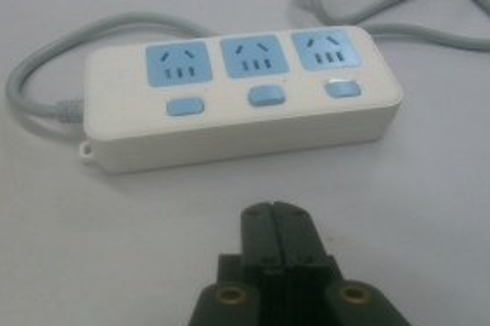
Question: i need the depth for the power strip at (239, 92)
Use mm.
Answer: 196 millimeters.

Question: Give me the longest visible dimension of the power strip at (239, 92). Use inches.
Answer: 6.5 inches.

